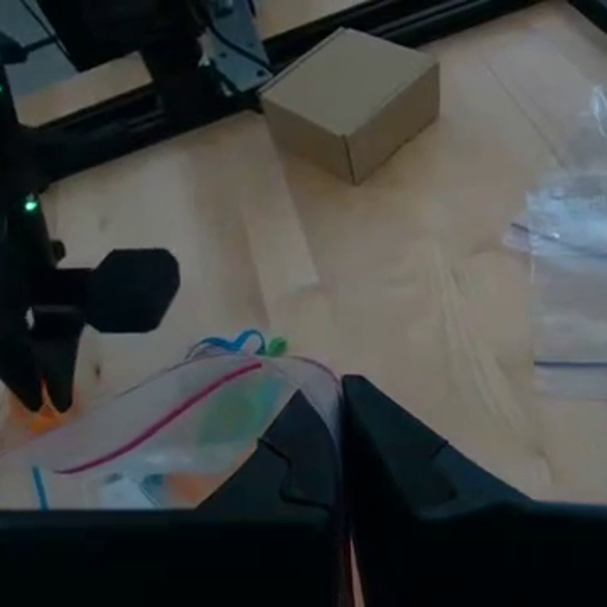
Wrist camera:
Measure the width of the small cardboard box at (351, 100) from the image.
Somewhere near 12.4 centimetres.
